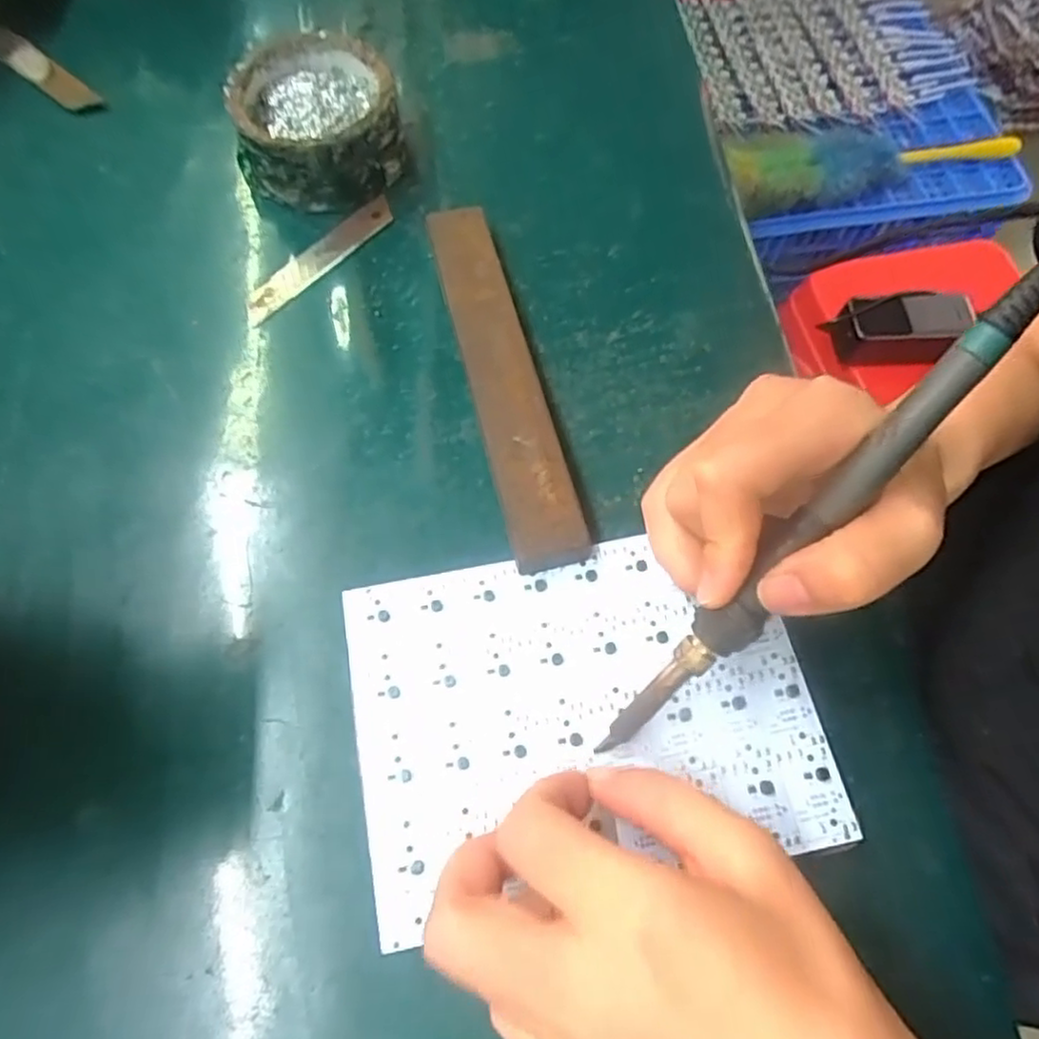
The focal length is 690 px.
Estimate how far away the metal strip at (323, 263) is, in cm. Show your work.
Opposite edges: (248, 313), (388, 204)
True size: about 9.1 cm
Apparent size = sqrt((388 - 248)^2 + (313 - 204)^2) = 177 px
Depth = focal length * true size / apparent size = 690 * 9.1 / 177 = 35.5 cm
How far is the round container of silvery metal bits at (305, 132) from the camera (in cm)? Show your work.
Opposite edges: (228, 112), (399, 112)
True size: about 9.0 cm
Apparent size = 399 - 228 = 171 px
Depth = focal length * true size / apparent size = 690 * 9.0 / 171 = 36.3 cm
